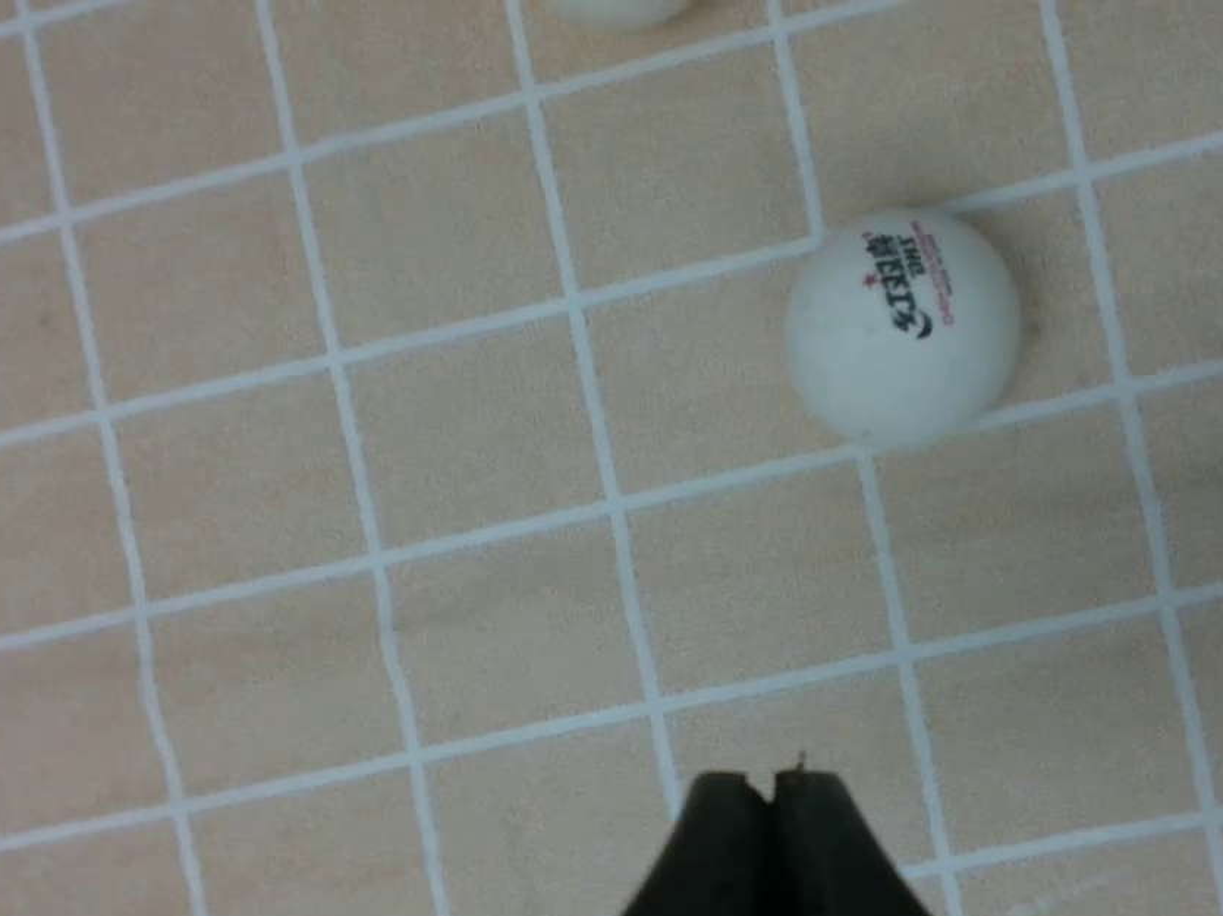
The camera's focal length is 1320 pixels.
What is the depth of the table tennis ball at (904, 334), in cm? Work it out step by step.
Physical span ~ 3.8 cm
Edge pixels: (904, 210), (904, 449)
Apparent span = 449 - 210 = 239 px
Distance from the camera = focal length * physical span / apparent span = 1320 * 3.8 / 239 = 21.0 cm
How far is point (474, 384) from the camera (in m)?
0.251
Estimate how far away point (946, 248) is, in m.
0.205
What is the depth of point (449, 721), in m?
0.252
